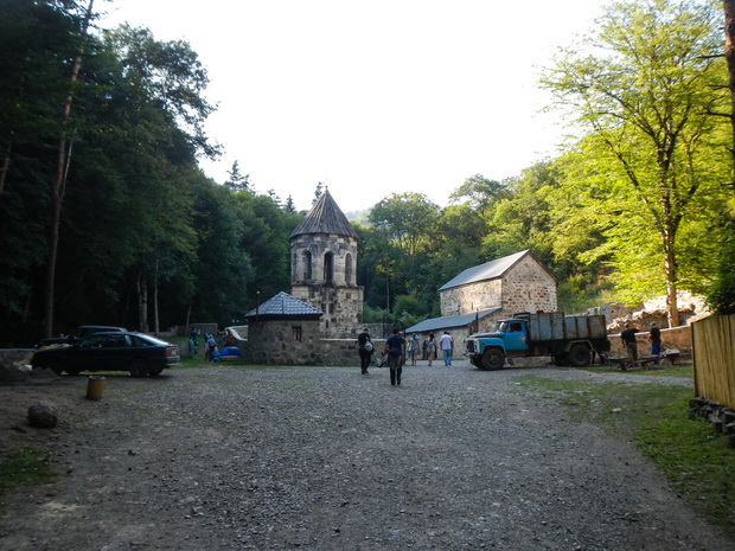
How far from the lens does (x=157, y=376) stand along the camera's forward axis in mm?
16859

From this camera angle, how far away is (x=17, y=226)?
19.0 metres

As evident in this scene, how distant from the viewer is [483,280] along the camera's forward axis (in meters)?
42.1

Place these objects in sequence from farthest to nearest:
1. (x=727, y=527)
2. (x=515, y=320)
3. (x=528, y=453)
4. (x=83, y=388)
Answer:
1. (x=515, y=320)
2. (x=83, y=388)
3. (x=528, y=453)
4. (x=727, y=527)

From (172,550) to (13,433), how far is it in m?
4.92

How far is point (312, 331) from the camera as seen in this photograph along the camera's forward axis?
25.7 metres

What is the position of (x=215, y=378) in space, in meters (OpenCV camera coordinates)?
(-4.87, 3.29, 16.91)

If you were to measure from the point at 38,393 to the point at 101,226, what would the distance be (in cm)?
1324

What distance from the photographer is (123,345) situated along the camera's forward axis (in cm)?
1645

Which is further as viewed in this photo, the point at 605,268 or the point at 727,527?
the point at 605,268

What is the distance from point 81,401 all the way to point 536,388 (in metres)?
11.2

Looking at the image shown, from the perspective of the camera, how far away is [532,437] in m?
8.60

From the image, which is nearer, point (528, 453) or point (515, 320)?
point (528, 453)

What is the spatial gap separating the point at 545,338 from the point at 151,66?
82.7 ft

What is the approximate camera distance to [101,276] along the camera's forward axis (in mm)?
25859

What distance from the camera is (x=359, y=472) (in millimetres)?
6676

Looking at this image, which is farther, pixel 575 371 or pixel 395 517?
pixel 575 371

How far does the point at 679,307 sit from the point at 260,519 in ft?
86.0

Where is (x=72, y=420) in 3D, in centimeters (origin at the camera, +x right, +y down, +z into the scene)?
(-510, 251, 917)

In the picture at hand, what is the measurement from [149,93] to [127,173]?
229 inches

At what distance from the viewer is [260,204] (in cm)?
6869

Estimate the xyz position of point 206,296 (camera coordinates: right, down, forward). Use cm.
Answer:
(-1325, 176, 4366)

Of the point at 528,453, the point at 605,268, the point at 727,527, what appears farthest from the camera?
the point at 605,268
